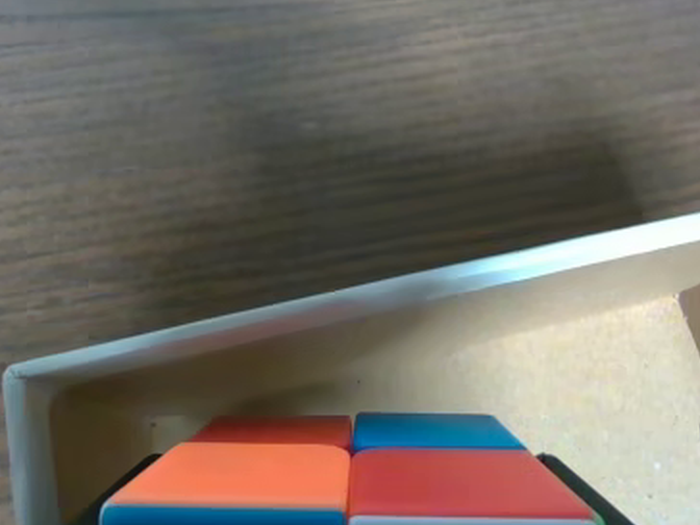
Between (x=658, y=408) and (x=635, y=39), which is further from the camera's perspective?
(x=635, y=39)

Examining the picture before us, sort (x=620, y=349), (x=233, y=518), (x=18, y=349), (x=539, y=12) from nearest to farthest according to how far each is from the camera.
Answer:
1. (x=233, y=518)
2. (x=18, y=349)
3. (x=620, y=349)
4. (x=539, y=12)

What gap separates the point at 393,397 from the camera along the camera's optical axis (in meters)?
0.192

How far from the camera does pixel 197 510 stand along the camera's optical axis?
2.47 inches

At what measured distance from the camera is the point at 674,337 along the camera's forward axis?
0.681 ft

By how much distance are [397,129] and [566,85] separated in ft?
0.228

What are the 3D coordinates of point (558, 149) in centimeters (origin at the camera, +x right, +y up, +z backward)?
(7.6, 4.1, -22.8)

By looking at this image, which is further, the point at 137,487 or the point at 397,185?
the point at 397,185

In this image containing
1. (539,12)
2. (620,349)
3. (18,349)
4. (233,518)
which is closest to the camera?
(233,518)

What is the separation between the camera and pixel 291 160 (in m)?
0.214

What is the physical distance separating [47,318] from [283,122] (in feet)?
0.329

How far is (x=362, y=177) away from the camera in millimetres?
215

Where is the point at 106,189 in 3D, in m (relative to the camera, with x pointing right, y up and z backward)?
(-0.080, 0.024, -0.203)

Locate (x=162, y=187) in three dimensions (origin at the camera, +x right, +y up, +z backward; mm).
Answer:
(-62, 25, -206)

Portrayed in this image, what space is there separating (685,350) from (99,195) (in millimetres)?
199

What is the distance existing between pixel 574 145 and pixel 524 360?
3.31 inches

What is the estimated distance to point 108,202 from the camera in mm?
202

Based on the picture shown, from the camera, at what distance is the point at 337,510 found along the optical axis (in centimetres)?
6.3

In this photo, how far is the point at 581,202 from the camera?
0.730 ft

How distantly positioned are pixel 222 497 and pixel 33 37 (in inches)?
8.19

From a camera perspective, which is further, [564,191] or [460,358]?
[564,191]

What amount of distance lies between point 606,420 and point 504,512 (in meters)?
0.151

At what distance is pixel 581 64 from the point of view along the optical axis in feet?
0.793
